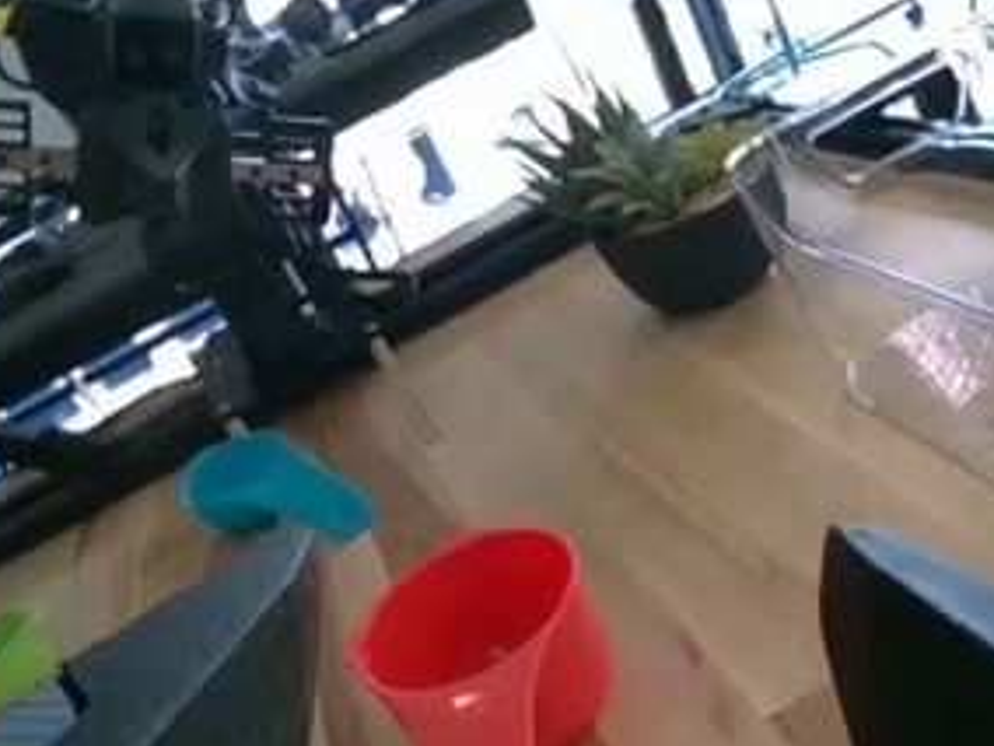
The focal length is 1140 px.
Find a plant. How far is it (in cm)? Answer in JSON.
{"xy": [621, 180], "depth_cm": 56.4}
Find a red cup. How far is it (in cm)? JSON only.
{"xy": [505, 712], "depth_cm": 32.0}
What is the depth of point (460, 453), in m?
0.585
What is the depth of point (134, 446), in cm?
76.5
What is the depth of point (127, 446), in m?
0.770
